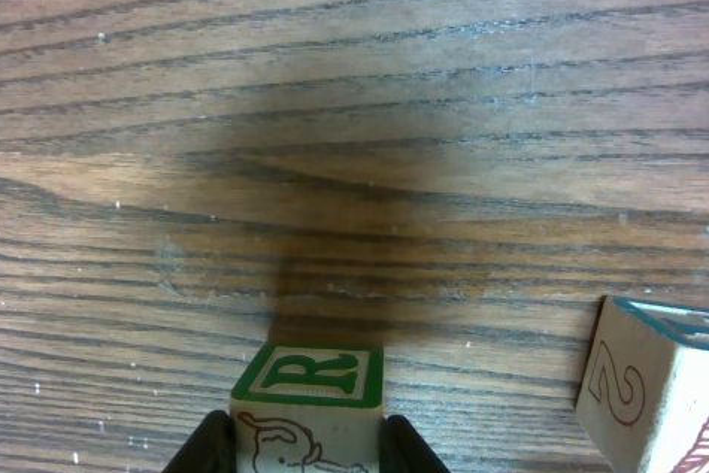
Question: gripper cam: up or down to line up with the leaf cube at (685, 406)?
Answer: Up.

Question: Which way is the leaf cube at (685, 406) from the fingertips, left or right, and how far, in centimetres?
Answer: Right: 6.2cm.

